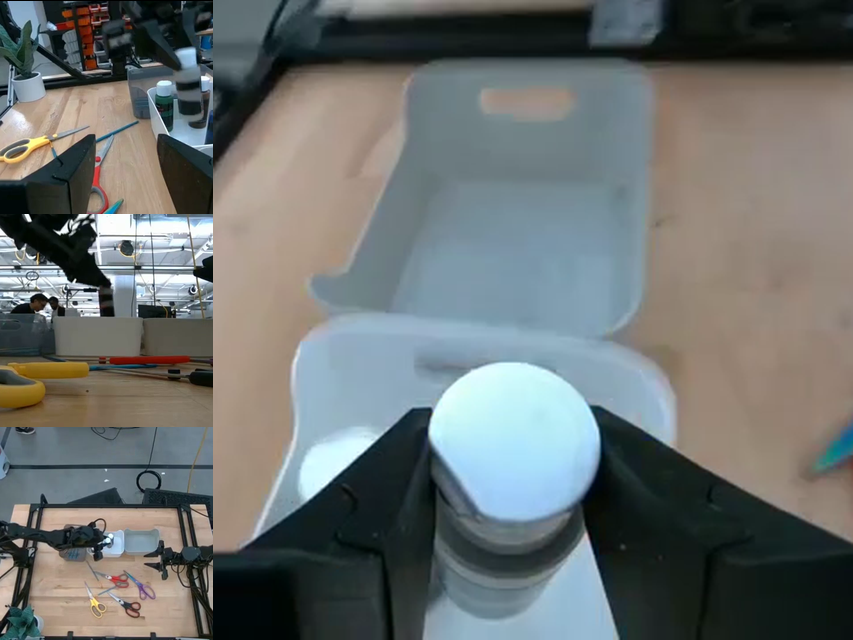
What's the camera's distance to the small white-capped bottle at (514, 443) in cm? ~8.6 cm
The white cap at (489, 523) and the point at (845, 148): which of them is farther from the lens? The point at (845, 148)
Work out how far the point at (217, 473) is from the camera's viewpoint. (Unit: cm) ~26.3 cm
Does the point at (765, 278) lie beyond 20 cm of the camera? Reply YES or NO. YES
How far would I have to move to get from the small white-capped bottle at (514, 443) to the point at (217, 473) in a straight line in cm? ~24.1 cm
